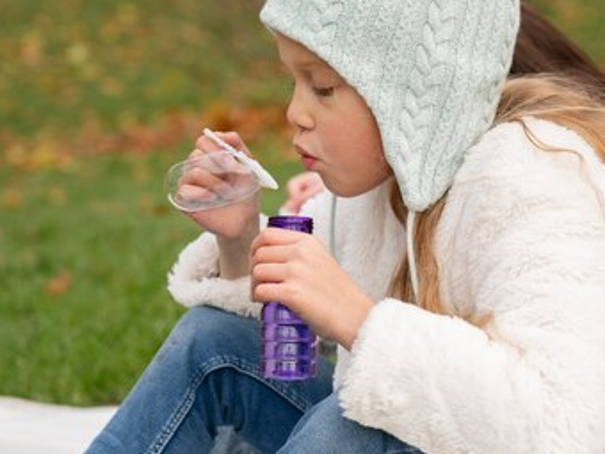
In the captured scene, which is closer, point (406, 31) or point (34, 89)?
point (406, 31)

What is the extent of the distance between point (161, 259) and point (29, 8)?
9161 millimetres

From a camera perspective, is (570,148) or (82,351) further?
(82,351)

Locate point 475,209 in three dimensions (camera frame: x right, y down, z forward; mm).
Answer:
(260, -27, 2025)

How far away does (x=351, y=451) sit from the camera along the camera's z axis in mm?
1963

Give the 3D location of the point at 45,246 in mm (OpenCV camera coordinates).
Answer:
(-1057, 80, 5651)

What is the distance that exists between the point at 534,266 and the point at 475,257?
0.16m

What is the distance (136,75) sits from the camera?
433 inches

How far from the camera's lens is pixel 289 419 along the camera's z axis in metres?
2.42

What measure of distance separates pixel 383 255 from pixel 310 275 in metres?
0.43

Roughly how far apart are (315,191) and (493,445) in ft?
3.56

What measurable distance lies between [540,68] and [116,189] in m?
4.45

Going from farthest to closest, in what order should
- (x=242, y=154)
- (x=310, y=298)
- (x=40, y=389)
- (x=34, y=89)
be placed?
(x=34, y=89)
(x=40, y=389)
(x=242, y=154)
(x=310, y=298)

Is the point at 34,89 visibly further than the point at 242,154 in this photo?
Yes

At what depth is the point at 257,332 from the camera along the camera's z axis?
94.8 inches

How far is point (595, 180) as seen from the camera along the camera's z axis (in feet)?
6.48

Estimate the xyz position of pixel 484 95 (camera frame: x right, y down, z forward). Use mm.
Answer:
(289, -209, 2138)

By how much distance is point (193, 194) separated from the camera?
243cm

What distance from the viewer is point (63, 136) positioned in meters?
9.27

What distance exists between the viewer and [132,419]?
2.37 metres

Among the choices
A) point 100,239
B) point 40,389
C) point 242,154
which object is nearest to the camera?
point 242,154

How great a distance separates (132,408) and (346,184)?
56 cm

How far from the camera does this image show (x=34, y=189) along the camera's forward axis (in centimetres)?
744
